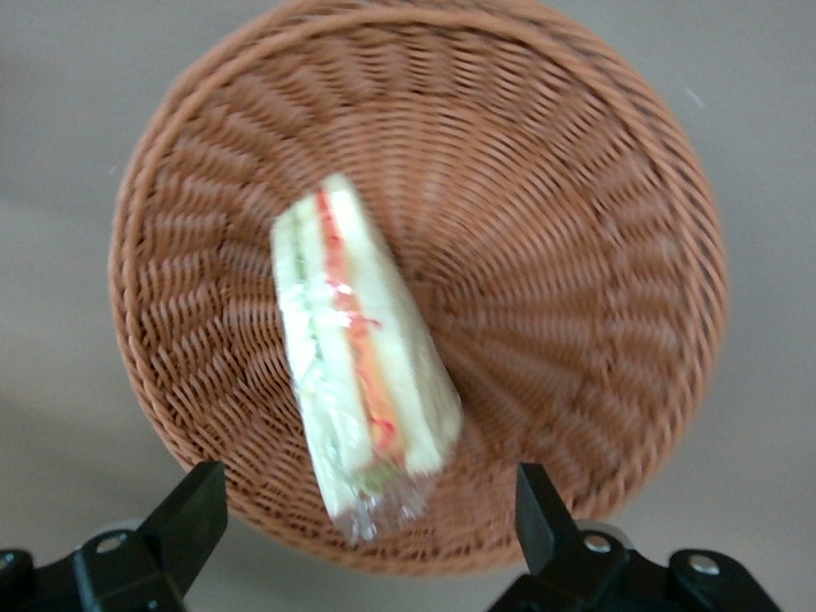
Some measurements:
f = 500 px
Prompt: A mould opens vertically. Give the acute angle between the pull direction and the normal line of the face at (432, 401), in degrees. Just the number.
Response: 85

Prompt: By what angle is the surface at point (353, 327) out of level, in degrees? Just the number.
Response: 41

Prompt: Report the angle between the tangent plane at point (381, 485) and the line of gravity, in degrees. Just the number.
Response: 73

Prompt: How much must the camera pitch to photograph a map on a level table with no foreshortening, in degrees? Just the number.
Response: 15

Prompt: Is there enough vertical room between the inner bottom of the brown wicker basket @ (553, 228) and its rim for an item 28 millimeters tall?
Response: Yep

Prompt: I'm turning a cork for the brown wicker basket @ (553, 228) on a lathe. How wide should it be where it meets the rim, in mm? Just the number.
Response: 275

